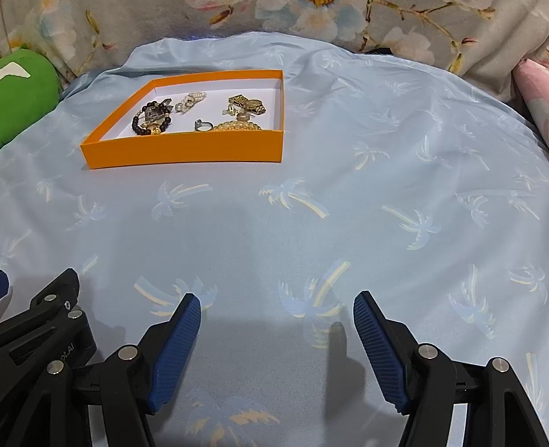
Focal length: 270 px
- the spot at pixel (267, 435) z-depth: 93 millimetres.
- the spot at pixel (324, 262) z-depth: 161 millimetres.
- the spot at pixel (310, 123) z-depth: 290 millimetres.
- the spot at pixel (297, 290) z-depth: 148 millimetres.
